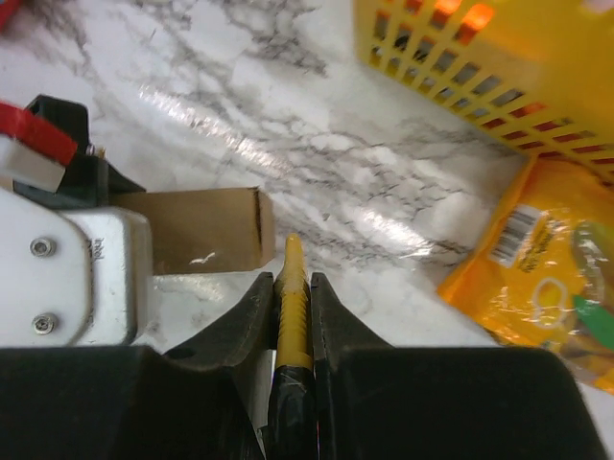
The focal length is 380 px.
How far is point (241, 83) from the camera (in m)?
0.32
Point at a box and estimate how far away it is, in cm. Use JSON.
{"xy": [214, 230], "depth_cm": 22.7}
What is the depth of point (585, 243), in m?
0.26
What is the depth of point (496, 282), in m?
0.27
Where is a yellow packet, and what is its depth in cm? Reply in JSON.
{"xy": [535, 283], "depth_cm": 26.3}
